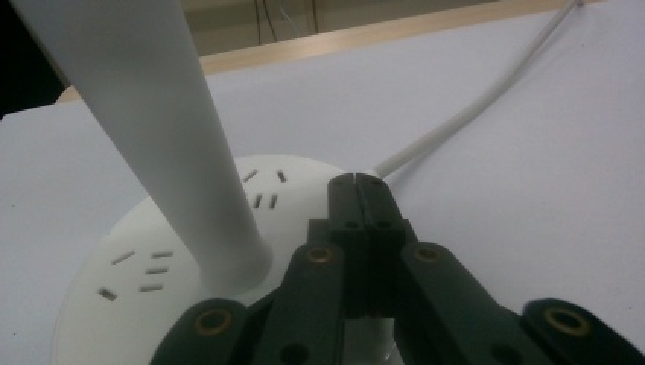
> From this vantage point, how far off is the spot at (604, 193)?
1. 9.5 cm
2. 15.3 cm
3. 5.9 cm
2.
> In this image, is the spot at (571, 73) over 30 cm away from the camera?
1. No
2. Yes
1.
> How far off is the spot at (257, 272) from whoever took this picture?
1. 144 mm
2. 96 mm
2.
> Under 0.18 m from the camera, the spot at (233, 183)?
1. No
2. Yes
2.
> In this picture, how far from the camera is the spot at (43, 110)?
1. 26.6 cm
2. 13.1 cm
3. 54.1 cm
1.
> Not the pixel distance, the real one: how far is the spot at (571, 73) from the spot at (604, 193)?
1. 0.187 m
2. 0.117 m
2.
